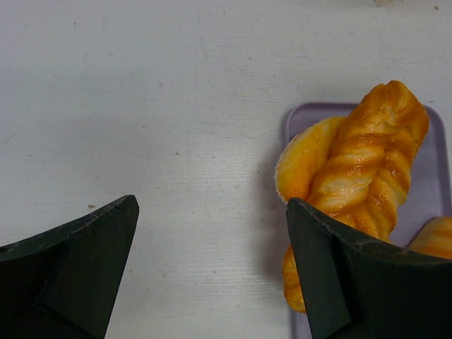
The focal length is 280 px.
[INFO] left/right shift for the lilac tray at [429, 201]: 11 inches right
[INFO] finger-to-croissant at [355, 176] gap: 6 inches
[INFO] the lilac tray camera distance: 14 inches
